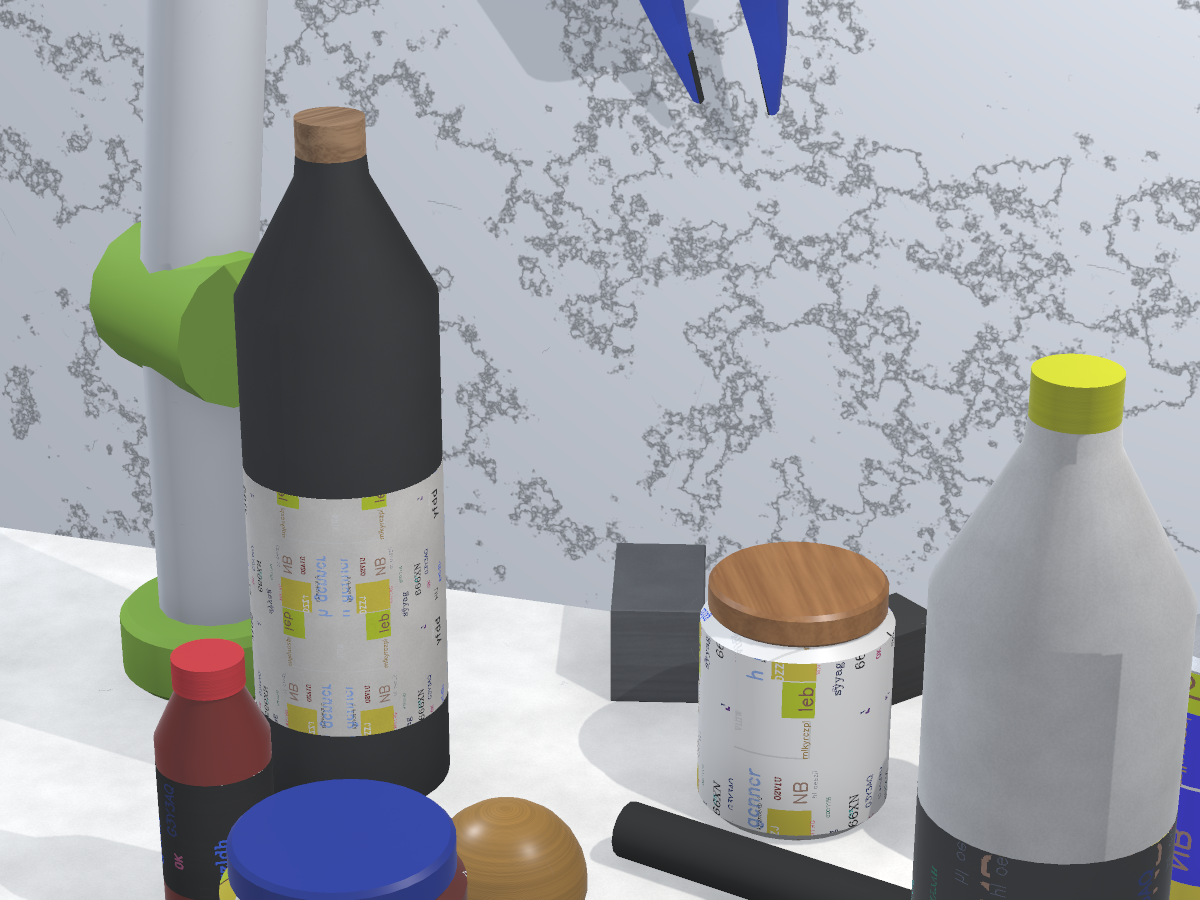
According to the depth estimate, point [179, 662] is forty-three inches from the camera.
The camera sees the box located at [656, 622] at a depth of fifty-one inches.
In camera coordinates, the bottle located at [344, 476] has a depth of forty-five inches.
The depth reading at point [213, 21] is forty-seven inches.
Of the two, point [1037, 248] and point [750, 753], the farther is point [1037, 248].
